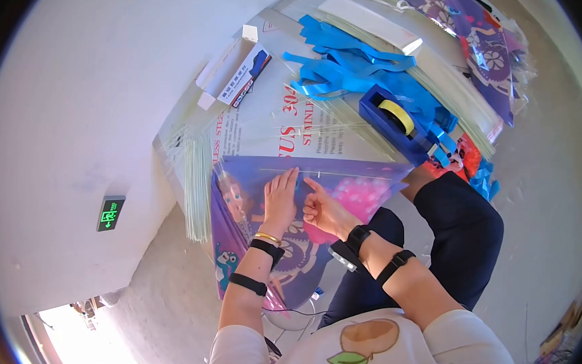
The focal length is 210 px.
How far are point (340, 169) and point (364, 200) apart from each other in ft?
0.325

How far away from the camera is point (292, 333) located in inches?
42.06

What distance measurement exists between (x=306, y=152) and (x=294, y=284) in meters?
0.383

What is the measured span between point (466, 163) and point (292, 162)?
2.460 feet

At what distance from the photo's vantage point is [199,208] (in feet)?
2.242

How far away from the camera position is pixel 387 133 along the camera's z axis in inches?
17.16

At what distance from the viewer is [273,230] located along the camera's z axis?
1.537ft

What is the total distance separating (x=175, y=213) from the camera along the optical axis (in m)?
1.373

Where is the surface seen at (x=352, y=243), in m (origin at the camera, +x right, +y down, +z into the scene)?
(0.124, 0.123, 0.399)

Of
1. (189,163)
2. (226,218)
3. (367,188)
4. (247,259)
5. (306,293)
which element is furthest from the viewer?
(189,163)

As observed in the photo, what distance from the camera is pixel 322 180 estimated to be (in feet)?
1.743

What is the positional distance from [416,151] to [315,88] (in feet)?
1.028

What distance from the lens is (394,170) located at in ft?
1.553

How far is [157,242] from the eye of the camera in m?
1.487

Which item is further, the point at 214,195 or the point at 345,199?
the point at 214,195

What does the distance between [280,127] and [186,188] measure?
422mm

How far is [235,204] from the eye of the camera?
620mm

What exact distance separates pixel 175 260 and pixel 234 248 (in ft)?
3.893

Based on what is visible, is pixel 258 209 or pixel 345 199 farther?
pixel 258 209

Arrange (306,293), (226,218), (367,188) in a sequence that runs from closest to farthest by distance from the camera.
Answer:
1. (367,188)
2. (306,293)
3. (226,218)

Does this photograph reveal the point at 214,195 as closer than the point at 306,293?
No

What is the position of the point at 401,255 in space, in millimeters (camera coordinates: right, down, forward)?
(198, 131, 322)

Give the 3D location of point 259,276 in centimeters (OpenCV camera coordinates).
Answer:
(-6.5, 19.0, 38.8)
